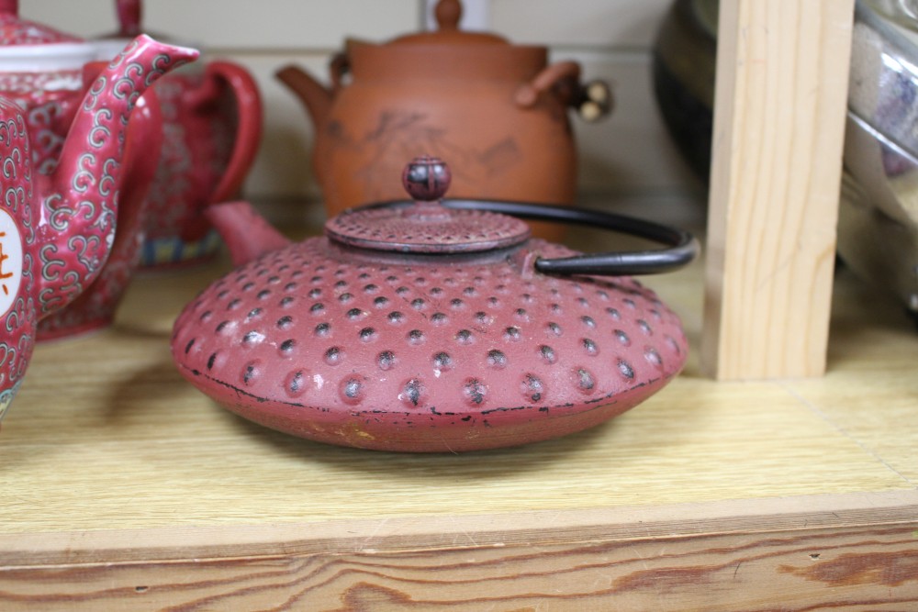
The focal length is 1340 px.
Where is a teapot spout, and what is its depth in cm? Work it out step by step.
Pixel: (94, 172)
Edge pixels: (41, 316), (143, 35)
Size in pixels = √((143 − 41)² + (316 − 35)²) = 299 px
Physical size ≈ 10.0 cm
Depth = focal length × physical size / size in pixels = 1340 × 10.0 / 299 = 44.8 cm
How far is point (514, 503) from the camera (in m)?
0.418
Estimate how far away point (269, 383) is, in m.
0.420
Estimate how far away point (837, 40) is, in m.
0.490
